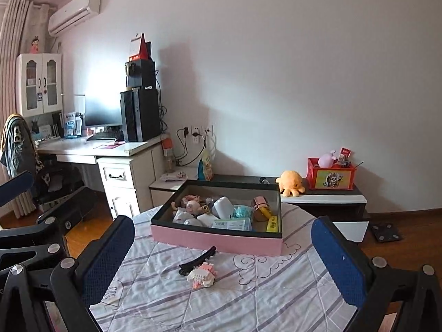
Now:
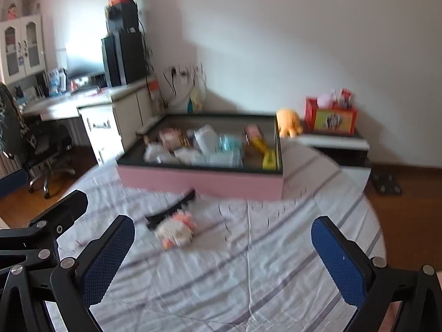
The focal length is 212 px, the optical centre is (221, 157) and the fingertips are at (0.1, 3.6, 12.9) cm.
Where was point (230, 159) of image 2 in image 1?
[242, 224]
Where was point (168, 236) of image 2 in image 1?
[198, 280]
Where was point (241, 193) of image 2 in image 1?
[250, 250]
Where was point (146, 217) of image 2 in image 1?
[179, 266]
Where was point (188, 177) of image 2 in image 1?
[209, 237]
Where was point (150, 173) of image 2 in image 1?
[178, 232]
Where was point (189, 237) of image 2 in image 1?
[212, 280]
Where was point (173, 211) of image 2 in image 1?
[200, 263]
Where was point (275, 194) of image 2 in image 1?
[276, 251]
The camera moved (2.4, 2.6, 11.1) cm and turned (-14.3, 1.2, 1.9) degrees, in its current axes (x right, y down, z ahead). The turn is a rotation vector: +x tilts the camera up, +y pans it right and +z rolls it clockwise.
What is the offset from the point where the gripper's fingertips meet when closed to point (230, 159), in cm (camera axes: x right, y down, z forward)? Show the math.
Same point in image 1: (242, 224)
Lens distortion: too large to triangulate
Depth ~ 33.7 cm
Right of the camera = (x - centre x) * depth / focal length = (230 - 221) * 33.7 / 212 = 1.4 cm
Down from the camera = (y - centre y) * depth / focal length = (159 - 157) * 33.7 / 212 = 0.3 cm
Offset = (right, down, depth) - fingertips = (1.4, 0.3, 33.7) - (0.1, 3.6, 12.9) = (1.3, -3.3, 20.8) cm
Between the fingers? no
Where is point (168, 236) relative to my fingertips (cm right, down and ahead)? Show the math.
Same point in image 1: (198, 280)
Lens distortion: significant, but it mostly cancels in the depth
Corrected for the turn = (198, 280) rotated by (14.3, -1.2, -1.9) degrees = (199, 218)
Shift in x = 199 - 168 = 31 px
Pixels from centre = 199 - 221 = -22 px
Depth = (focal length * move right - pixels from centre * move ahead) / shift = (212 * 2.4 - (-22) * 11.1) / 31 = (508.8 - (-244.2)) / 31 = 753 / 31 = 24.3 cm
Right of the camera ~ -6.5 cm
Down from the camera ~ 9.7 cm
Offset = (right, down, depth) - fingertips = (-6.5, 9.7, 24.3) - (0.1, 3.6, 12.9) = (-6.6, 6.1, 11.4) cm
Between the fingers? no
